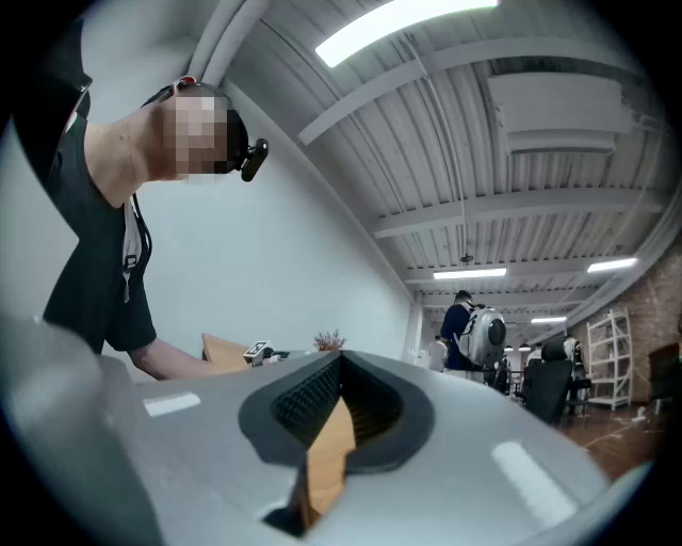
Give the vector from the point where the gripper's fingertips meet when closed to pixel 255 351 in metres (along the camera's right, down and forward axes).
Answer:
(-0.214, 0.147, 0.250)

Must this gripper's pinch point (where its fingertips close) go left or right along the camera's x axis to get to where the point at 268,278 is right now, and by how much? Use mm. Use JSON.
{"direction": "left", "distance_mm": 633}

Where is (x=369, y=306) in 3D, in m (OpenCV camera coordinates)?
(0.435, 0.554, 2.569)

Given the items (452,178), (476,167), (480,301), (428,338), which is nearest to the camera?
(476,167)

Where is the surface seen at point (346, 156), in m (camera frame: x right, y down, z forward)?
(0.056, -1.506, 1.820)

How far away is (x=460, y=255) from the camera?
2.780 m

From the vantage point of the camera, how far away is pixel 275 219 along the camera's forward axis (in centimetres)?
138.7

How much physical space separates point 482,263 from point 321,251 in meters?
3.309

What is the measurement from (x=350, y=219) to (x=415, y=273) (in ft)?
7.460

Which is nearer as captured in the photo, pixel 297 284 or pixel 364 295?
pixel 297 284

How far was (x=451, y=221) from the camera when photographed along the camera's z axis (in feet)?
6.109

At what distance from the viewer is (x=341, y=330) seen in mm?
2006

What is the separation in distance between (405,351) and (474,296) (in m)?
2.471

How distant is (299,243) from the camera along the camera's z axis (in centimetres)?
160.2

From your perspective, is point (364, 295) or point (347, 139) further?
point (364, 295)

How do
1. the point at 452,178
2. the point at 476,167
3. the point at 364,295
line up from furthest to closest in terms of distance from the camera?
the point at 364,295 > the point at 452,178 > the point at 476,167

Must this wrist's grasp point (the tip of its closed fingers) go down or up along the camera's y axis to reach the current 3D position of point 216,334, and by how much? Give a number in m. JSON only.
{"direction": "down", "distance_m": 0.392}

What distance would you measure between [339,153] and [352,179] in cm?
42.8

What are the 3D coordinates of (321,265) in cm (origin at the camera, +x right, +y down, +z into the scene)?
(-24.1, -8.6, 181.4)

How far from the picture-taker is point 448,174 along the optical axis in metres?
1.607

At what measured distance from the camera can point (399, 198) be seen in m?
2.184

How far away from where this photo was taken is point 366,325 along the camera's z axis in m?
2.468

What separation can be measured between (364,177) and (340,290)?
1.593 meters

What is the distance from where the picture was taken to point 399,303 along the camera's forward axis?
11.915 ft

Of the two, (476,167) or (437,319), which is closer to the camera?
(476,167)

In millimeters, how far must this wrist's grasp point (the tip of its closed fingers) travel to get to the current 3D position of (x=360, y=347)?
2488

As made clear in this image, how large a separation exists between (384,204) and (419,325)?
11.326 ft
